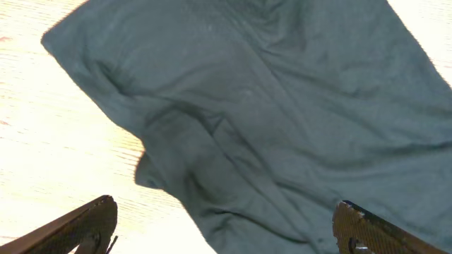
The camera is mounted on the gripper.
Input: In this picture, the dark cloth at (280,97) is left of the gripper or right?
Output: Right, that's it.
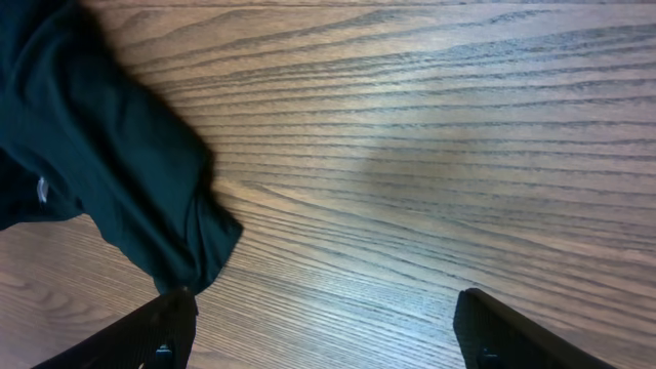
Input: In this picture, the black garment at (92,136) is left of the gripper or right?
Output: Left, that's it.
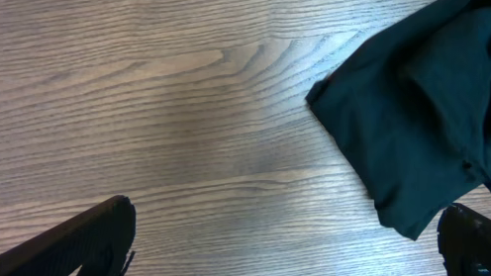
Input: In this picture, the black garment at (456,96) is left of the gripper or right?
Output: Right, that's it.
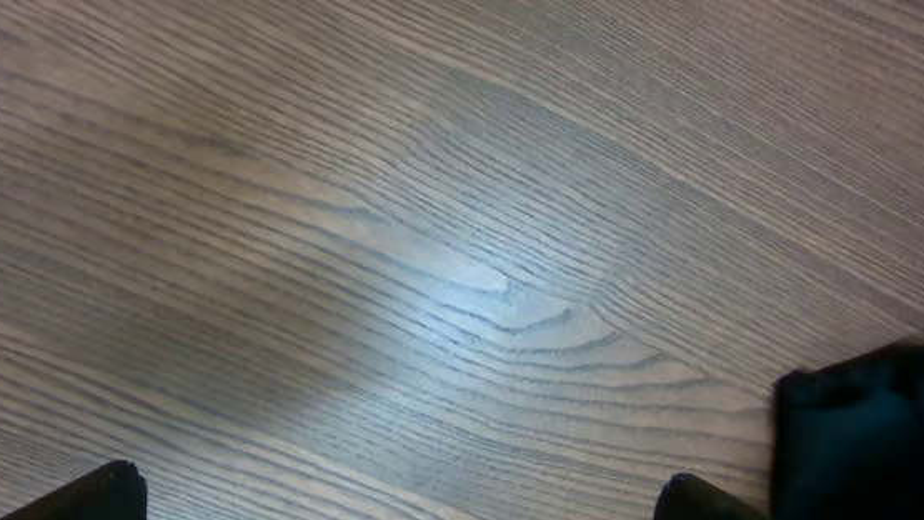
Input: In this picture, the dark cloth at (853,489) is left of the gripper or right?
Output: Right, that's it.
